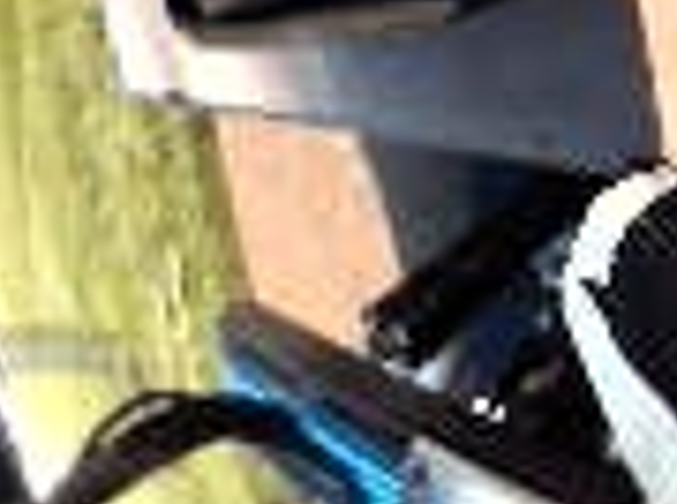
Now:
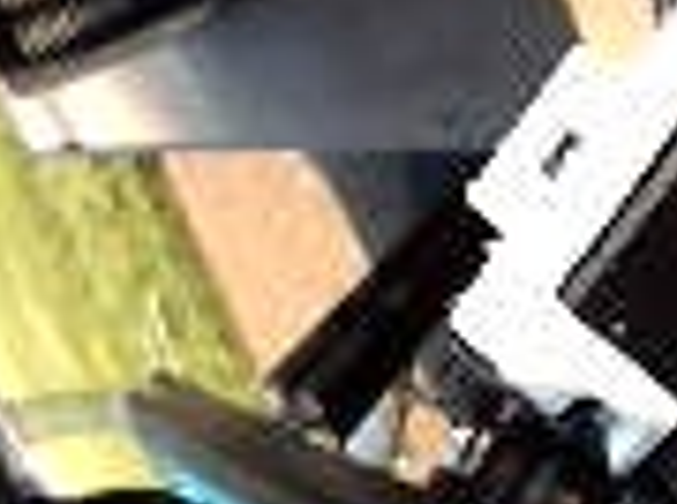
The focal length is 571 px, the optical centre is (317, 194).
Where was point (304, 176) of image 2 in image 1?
[354, 168]
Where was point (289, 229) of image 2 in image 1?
[325, 213]
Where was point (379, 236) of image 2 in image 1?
[410, 237]
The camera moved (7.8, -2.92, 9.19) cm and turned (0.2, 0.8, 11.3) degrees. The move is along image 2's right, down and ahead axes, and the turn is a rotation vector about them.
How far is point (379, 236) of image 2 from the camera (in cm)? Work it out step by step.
In image 1: (410, 237)
Lens distortion: small
Without the rotation = (410, 237) rotated by (-0.2, -0.8, -11.3) degrees = (409, 221)
Disparity in x = 409 - 379 = 30 px
Pixels from centre = 409 - 317 = 92 px
Depth = (focal length * move right - pixels from centre * move ahead) / disparity = (571 * 7.8 - 92 * 9.19) / 30 = (4453.8 - 845.48) / 30 = 3608.32 / 30 = 120.3 cm
